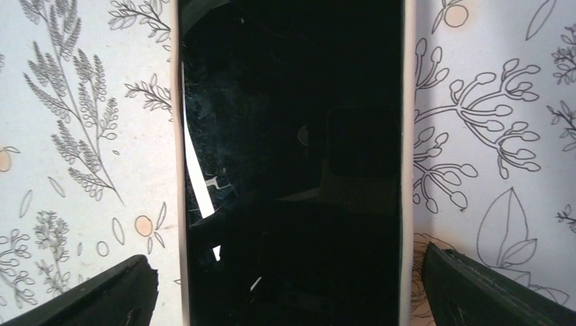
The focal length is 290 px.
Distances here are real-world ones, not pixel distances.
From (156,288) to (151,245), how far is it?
0.022 meters

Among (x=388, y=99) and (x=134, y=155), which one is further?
(x=134, y=155)

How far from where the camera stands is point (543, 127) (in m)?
0.087

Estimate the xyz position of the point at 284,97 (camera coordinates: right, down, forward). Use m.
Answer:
(-0.002, -0.023, 0.099)

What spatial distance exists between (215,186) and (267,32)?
57mm

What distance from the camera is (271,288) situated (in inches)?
4.10

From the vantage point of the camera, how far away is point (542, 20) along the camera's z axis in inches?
3.36

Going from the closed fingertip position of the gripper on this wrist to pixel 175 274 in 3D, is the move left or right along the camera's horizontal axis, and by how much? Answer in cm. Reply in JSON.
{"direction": "left", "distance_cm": 4.7}

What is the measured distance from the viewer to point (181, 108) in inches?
4.29

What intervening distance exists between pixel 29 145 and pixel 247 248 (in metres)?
0.106

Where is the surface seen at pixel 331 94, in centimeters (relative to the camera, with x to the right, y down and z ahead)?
(1.4, -2.3, 9.6)

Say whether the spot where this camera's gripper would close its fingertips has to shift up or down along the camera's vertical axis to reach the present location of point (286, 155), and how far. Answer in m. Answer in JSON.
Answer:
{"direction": "up", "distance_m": 0.037}

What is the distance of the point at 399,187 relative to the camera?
9.4 cm

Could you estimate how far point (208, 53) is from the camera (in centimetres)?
10.4

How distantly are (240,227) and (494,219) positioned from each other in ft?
0.277

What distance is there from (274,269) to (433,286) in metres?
0.053

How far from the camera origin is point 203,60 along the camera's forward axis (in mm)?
104

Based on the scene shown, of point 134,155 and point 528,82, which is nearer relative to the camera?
point 528,82

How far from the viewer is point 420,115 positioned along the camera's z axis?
0.094 metres

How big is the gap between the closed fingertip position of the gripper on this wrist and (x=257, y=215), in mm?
23

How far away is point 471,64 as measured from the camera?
0.294 feet

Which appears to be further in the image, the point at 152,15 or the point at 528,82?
the point at 152,15

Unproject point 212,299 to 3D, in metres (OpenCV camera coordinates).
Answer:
(-0.029, 0.051, 0.110)

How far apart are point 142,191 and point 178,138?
0.027 metres

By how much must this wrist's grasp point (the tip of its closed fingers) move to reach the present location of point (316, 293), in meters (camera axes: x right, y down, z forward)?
(0.007, 0.010, 0.006)
